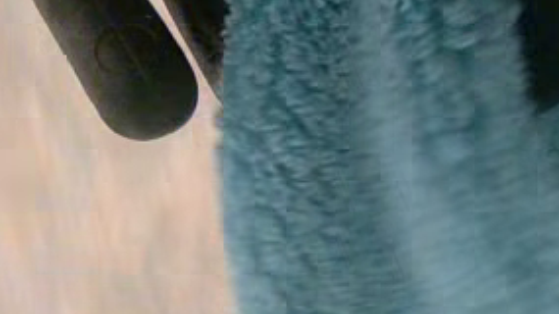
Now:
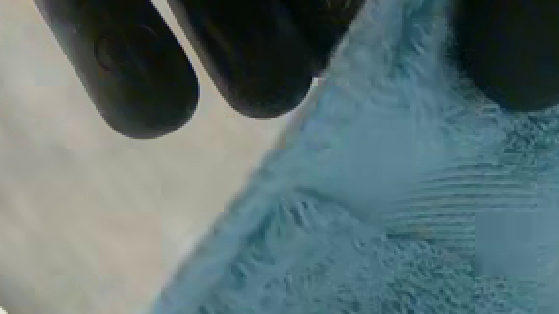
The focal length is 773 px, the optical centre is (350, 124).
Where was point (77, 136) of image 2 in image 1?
out of view
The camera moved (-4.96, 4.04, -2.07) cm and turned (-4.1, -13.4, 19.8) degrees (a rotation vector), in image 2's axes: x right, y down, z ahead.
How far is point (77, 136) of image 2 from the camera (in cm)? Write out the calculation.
In image 1: out of view, so can't triangulate
Depth ≈ 62.7 cm
